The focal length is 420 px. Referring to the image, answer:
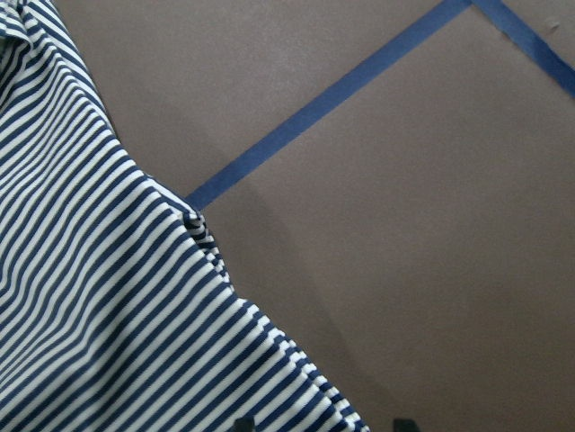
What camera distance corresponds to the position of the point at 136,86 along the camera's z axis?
21.5cm

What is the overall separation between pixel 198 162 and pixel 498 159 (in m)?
0.13

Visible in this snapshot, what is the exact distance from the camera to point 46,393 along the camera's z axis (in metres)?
0.16

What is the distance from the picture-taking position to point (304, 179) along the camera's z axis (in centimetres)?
18.9

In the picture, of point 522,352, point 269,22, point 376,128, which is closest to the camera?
point 522,352

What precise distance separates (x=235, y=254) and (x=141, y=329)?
50 mm

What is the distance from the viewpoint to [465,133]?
18.0 centimetres

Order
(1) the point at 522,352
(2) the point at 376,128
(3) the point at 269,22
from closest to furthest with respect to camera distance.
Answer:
(1) the point at 522,352, (2) the point at 376,128, (3) the point at 269,22

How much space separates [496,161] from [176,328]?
14.8cm

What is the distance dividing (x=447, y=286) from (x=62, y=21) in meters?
0.24

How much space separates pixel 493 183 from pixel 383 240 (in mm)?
52

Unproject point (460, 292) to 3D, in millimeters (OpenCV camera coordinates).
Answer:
(69, 32, 168)

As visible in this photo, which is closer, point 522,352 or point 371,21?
point 522,352

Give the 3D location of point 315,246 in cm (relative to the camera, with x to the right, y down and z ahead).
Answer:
(1.2, 1.4, 18.2)

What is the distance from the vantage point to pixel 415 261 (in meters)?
0.17

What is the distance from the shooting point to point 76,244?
0.17 metres

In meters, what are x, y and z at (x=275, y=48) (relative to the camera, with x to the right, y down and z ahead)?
(-0.007, -0.082, 0.206)

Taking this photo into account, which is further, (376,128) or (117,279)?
(376,128)

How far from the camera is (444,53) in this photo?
7.45 inches

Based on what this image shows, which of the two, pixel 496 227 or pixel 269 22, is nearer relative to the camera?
pixel 496 227

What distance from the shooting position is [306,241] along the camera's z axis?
0.600 ft

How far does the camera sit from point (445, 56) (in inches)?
7.44

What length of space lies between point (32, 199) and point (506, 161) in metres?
0.20
